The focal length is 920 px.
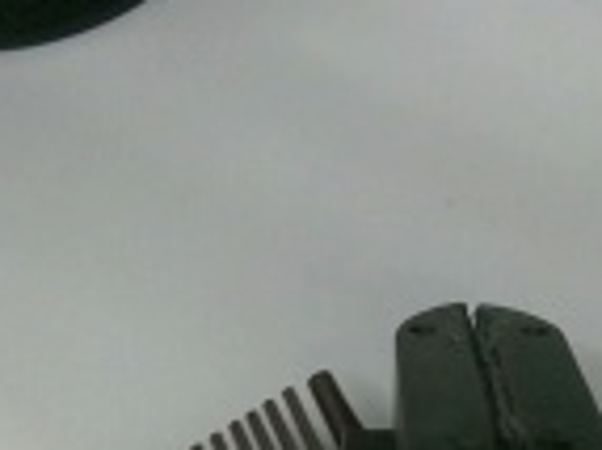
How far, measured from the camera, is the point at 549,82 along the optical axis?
146 millimetres

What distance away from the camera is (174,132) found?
0.495ft

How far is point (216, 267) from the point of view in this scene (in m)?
0.138

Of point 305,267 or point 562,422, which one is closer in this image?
point 562,422

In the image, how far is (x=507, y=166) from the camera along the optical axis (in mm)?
139

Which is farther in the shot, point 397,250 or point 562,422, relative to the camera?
point 397,250

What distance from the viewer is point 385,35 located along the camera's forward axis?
15.4 centimetres

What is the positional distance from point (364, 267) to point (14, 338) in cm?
5.2

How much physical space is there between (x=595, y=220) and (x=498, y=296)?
0.75 inches

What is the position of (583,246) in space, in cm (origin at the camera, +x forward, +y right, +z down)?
(13.1, 4.1, 0.3)

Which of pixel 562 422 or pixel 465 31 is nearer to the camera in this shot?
pixel 562 422

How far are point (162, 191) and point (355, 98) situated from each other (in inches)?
1.33

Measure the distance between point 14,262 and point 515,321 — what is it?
8.2cm

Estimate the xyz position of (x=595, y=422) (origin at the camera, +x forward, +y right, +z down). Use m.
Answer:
(0.076, 0.026, 0.017)

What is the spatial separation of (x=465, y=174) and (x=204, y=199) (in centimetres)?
4.0

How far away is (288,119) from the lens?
14.9 centimetres

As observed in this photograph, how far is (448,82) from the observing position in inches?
5.85

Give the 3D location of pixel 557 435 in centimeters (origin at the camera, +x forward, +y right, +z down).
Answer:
(7.4, 2.2, 1.8)

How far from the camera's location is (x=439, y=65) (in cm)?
15.0

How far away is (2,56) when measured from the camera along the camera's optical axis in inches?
6.43
